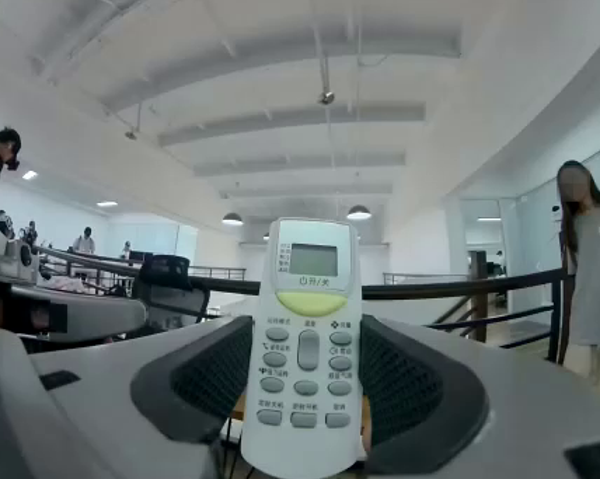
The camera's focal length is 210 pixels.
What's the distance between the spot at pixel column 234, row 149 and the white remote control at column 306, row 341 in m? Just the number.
5.09
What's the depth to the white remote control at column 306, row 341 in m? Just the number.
0.10
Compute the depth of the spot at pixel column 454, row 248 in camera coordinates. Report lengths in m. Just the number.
3.22
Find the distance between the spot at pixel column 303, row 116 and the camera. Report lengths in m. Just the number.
3.45
